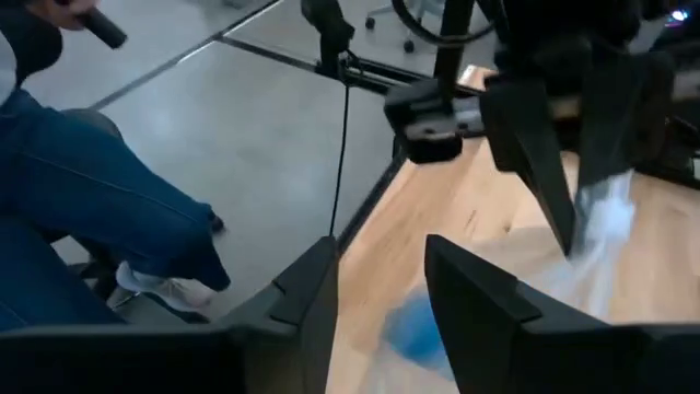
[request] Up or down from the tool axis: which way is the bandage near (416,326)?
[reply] Down
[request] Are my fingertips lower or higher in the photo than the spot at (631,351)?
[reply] Higher
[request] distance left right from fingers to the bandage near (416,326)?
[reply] Right by 7 cm
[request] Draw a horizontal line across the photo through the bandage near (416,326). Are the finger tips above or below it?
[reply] Above
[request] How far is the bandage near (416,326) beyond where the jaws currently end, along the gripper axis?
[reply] Approx. 24 cm
